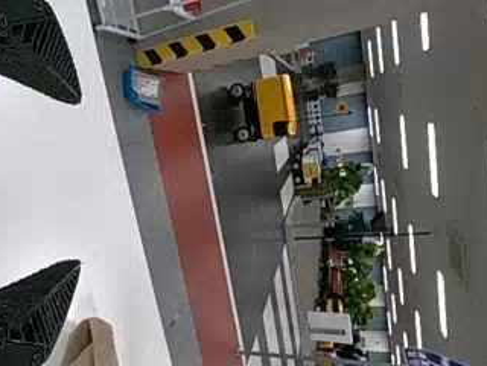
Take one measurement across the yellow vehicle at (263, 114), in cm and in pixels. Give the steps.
Actual span ≈ 69.0 cm
Endpoints: (258, 80), (267, 137)
Span in the image = √((267 − 258)² + (137 − 80)²) = 58 px
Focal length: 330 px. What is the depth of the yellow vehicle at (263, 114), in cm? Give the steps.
Distance from the camera = focal length × actual span ÷ span in the image = 330 × 69.0 ÷ 58 = 392.6 cm
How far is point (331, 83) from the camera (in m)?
12.017
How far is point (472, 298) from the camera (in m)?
4.526
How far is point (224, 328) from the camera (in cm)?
312.1
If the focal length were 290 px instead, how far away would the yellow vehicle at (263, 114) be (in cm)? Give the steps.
Distance from the camera = focal length × actual span ÷ span in the image = 290 × 69.0 ÷ 58 = 345.0 cm
